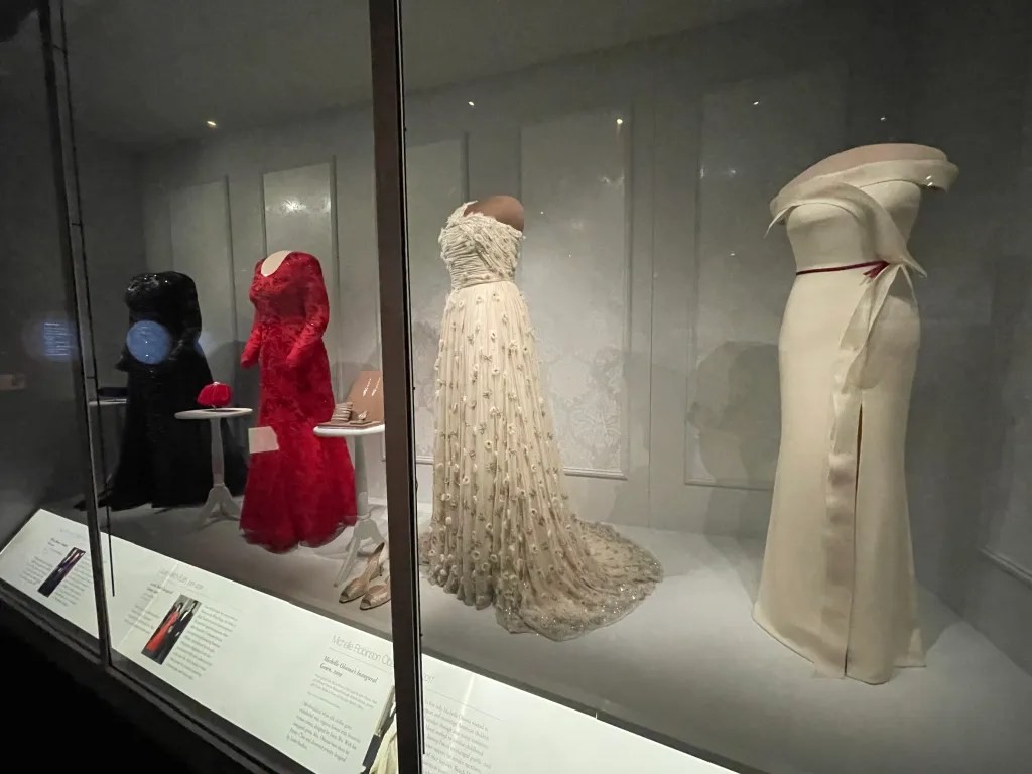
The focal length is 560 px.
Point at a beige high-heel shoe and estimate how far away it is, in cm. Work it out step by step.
Pixel: (363, 577)
Edge pixels: (342, 603), (386, 544)
Span in the image = √((386 − 342)² + (603 − 544)²) = 74 px
Actual span ≈ 23.9 cm
Depth = focal length × actual span / span in the image = 560 × 23.9 / 74 = 180.9 cm
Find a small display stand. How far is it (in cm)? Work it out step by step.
Pixel: (361, 434)
Edge pixels: (339, 586), (363, 371)
Span in the image = √((363 − 339)² + (586 − 371)²) = 216 px
Actual span ≈ 73.8 cm
Depth = focal length × actual span / span in the image = 560 × 73.8 / 216 = 191.3 cm
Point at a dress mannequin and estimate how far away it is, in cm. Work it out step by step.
Pixel: (849, 413)
Edge pixels: (835, 673), (861, 148)
Span in the image = √((861 − 835)² + (673 − 148)²) = 526 px
Actual span ≈ 120.8 cm
Depth = focal length × actual span / span in the image = 560 × 120.8 / 526 = 128.6 cm
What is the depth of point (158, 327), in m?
2.087
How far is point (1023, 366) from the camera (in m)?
1.153
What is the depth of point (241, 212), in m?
1.989
